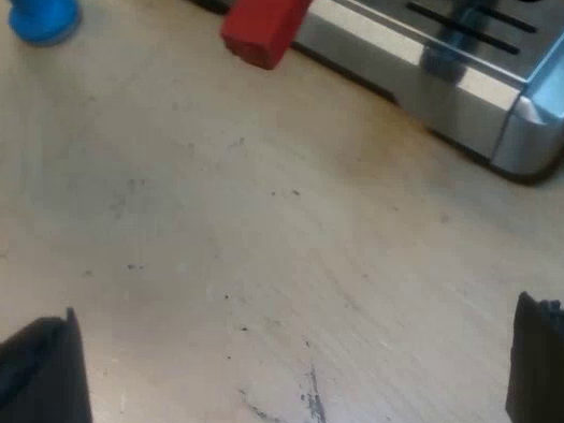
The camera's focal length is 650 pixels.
the spot at pixel (x=491, y=116) distance to camera	0.326 m
the drip tray at (x=445, y=54) distance to camera	0.333 m
the spot at pixel (x=309, y=367) distance to camera	0.333 m
the blue tamper at (x=40, y=1) distance to camera	0.456 m
the spot at pixel (x=403, y=6) distance to camera	0.354 m
